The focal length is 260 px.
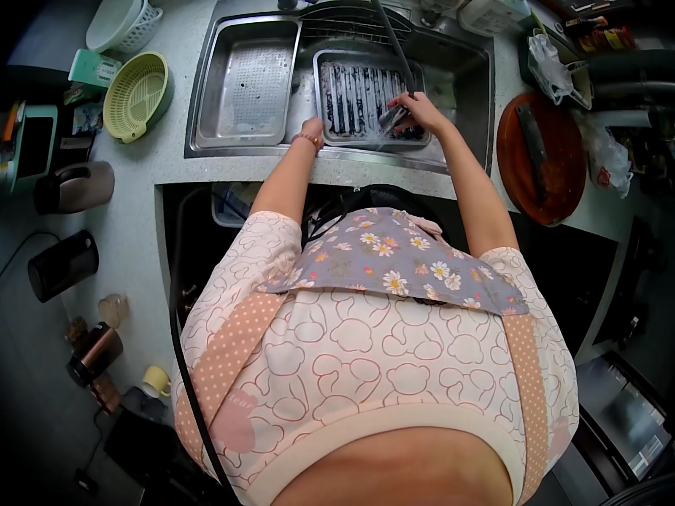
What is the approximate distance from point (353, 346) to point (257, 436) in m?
0.094

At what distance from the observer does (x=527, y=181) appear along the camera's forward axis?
53.7 cm

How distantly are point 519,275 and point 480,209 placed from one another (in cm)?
12.4

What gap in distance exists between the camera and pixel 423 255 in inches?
8.99

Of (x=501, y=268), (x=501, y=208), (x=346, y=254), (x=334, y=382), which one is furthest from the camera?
(x=501, y=208)

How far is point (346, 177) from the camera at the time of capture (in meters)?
0.569

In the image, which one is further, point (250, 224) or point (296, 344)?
point (250, 224)

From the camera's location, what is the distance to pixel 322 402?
0.149 metres

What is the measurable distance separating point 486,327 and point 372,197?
14.95 inches

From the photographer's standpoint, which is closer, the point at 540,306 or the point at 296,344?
the point at 296,344

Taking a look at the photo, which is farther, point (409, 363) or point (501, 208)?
point (501, 208)

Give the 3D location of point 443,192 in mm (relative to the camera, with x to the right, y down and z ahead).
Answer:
(257, -149, 583)

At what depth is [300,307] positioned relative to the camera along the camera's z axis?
0.189 meters

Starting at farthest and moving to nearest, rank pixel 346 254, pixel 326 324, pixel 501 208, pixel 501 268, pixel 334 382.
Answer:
pixel 501 208 → pixel 501 268 → pixel 346 254 → pixel 326 324 → pixel 334 382

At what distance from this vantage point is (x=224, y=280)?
0.746ft

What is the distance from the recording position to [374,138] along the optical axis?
0.680 meters

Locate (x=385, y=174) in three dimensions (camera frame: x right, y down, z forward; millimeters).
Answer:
(110, -182, 574)

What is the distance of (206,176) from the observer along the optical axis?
0.538 metres

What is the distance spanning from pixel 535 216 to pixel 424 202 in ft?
1.278

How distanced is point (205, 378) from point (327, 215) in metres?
0.361

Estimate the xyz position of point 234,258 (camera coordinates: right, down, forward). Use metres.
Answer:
(-0.111, 0.005, 0.263)

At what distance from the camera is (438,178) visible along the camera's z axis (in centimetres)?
56.9

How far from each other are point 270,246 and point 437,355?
20.3cm
